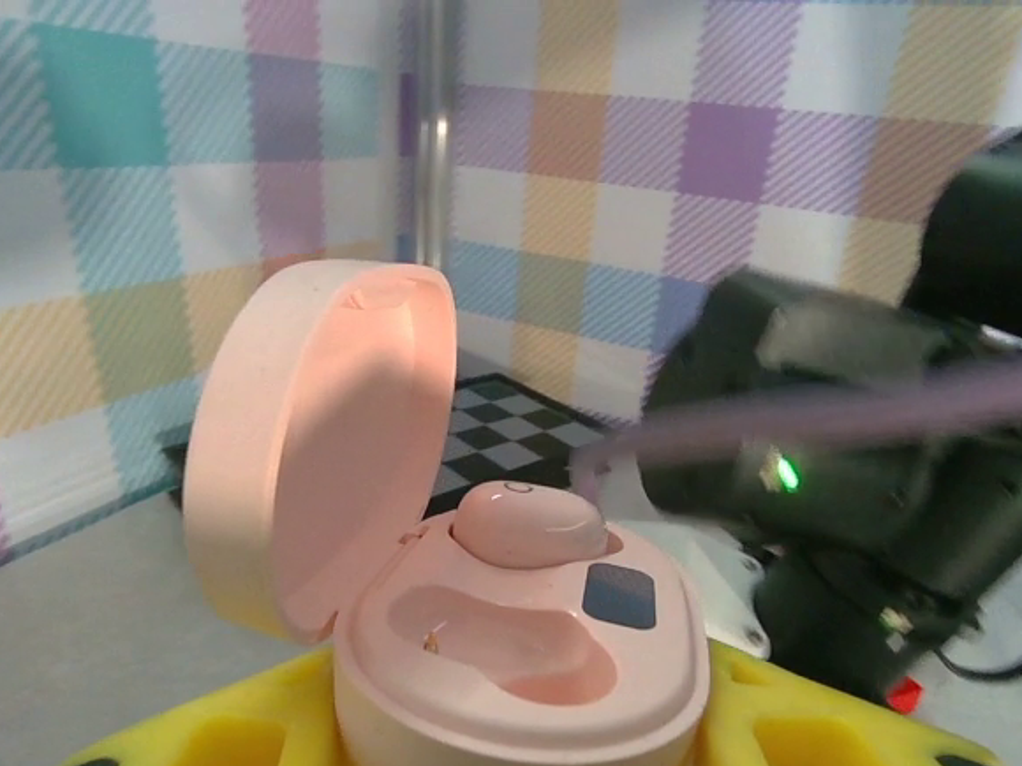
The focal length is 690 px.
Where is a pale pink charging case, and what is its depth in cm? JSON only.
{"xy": [510, 717], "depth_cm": 5.7}
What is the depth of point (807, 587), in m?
0.230
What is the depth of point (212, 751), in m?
0.065
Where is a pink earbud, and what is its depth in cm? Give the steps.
Pixel: (513, 523)
Opposite edges: (453, 525), (605, 525)
Apparent size = 605 − 453 = 152 px
Real size ≈ 2.0 cm
Depth = focal length × real size / apparent size = 690 × 2.0 / 152 = 9.1 cm
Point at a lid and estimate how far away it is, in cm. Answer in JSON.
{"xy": [318, 441], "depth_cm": 8.1}
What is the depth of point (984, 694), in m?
0.438
